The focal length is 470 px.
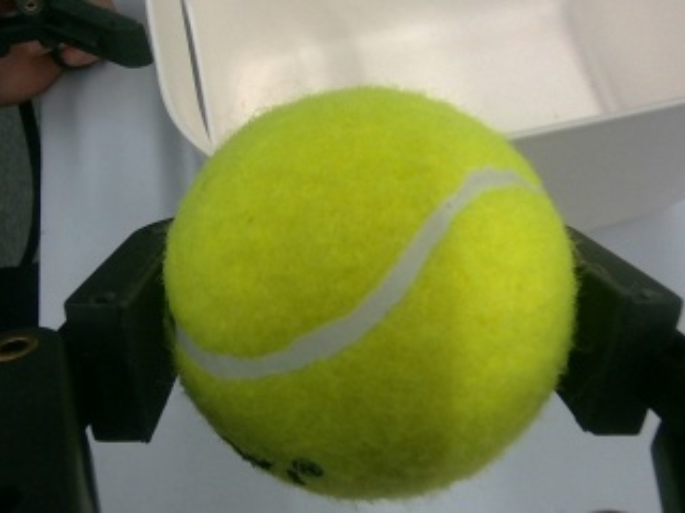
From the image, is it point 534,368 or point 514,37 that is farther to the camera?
point 514,37

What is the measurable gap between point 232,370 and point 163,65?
102 millimetres

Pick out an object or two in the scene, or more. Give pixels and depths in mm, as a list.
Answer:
- yellow tennis ball (367,293): 57 mm
- bin (613,137): 138 mm

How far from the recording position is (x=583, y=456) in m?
0.234

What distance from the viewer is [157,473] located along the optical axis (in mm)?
228

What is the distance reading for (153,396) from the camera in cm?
7.8

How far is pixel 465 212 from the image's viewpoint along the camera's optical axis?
6.0 cm

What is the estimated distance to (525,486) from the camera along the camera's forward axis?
0.229 m

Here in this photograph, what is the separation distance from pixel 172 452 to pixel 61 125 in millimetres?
222

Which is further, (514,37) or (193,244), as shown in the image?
(514,37)

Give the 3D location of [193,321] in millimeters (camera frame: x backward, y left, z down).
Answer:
(-65, 21, 9)

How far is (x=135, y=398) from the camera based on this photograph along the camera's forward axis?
2.87 inches

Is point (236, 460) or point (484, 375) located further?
point (236, 460)

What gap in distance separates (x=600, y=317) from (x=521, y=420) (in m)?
0.028

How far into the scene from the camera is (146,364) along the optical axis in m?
0.075

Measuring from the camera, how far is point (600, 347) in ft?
0.265

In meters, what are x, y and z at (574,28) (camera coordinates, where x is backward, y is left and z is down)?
(-0.301, -0.146, -0.144)

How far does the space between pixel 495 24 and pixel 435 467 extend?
12.34 inches
